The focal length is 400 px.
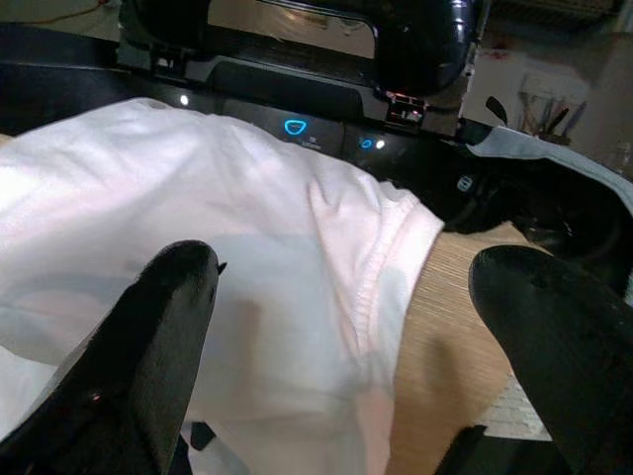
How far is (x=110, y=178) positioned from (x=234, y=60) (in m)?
0.43

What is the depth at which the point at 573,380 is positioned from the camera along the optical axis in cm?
7.0

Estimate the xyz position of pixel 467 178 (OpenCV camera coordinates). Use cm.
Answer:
(15.7, -5.7, 41.2)

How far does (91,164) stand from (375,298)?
15.3cm

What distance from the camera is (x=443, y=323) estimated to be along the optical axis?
217 mm

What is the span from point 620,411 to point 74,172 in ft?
0.70

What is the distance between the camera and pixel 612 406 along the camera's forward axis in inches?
2.42

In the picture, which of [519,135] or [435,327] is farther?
[519,135]

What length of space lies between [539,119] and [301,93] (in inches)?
34.46

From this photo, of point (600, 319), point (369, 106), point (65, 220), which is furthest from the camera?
point (369, 106)

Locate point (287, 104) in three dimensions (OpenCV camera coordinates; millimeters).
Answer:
(-43, -189, 582)

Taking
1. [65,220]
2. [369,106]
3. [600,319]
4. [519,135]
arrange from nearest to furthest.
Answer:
1. [600,319]
2. [65,220]
3. [519,135]
4. [369,106]

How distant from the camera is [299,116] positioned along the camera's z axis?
58.1cm

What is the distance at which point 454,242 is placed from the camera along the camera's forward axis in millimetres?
213

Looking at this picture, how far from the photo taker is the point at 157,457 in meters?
0.07

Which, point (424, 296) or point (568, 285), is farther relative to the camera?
point (424, 296)

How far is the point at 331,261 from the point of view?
0.20 m

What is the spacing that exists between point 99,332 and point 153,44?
1.941ft

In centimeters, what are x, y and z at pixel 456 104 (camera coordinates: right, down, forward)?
(18.7, -17.2, 52.8)

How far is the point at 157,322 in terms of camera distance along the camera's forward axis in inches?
2.58

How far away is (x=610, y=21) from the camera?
3.215ft

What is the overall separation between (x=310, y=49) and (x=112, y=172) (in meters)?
0.43

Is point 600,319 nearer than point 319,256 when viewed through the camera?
Yes
